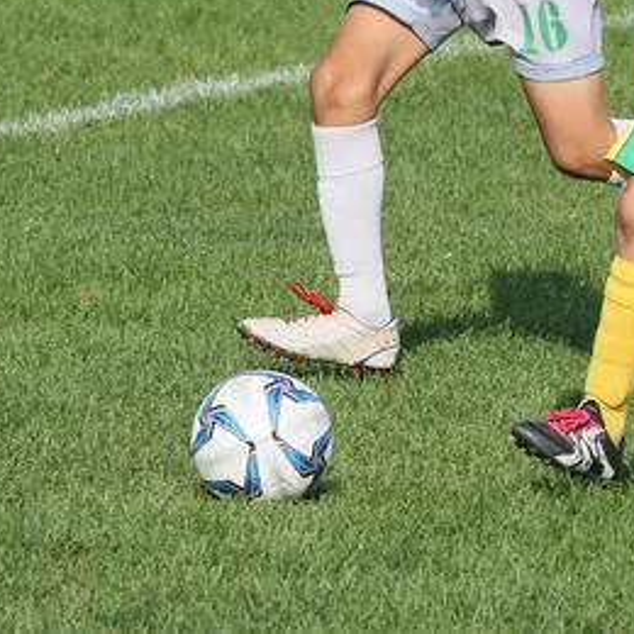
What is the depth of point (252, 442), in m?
11.844
